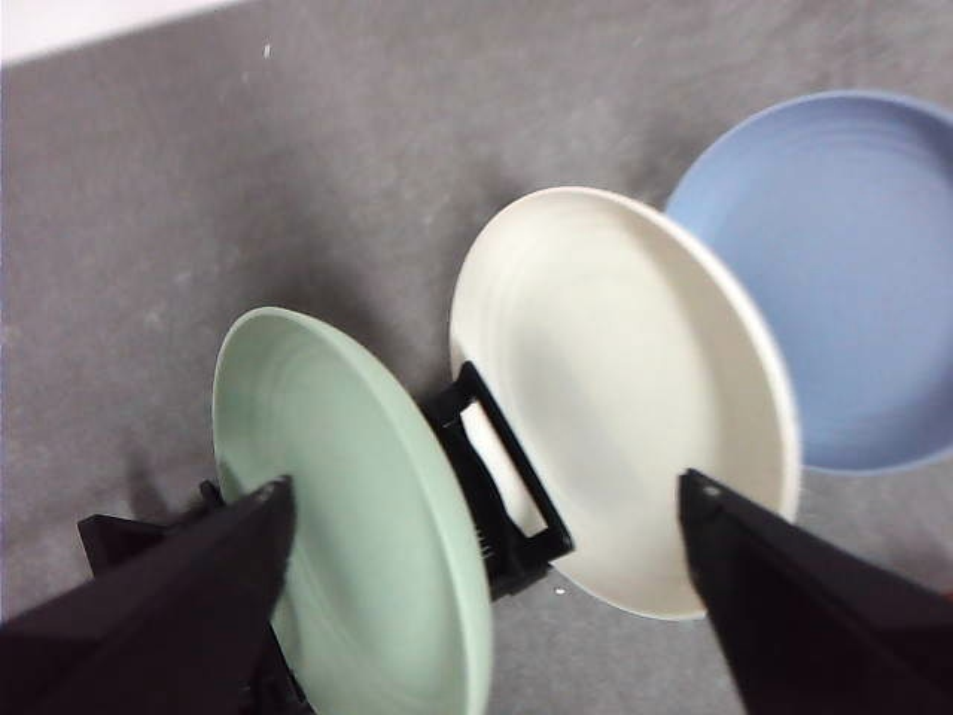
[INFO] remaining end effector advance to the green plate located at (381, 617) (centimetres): 12.0
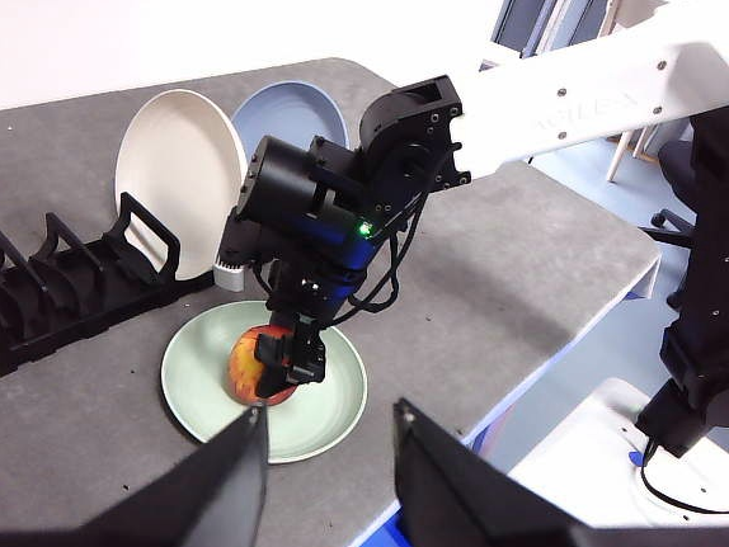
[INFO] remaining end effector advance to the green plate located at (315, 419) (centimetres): 37.6
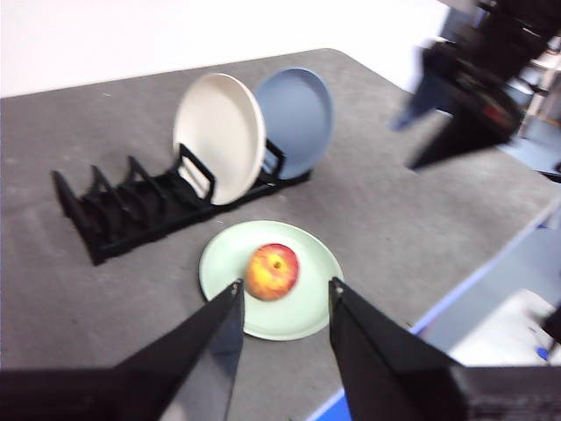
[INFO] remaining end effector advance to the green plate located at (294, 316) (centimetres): 34.5
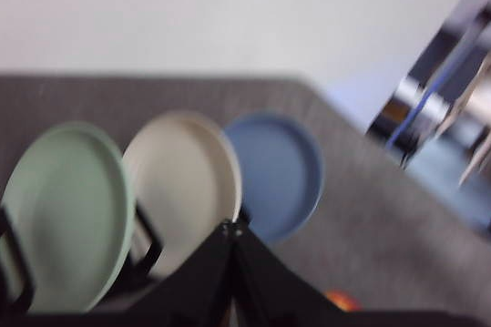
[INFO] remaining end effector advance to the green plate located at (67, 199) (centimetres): 29.5
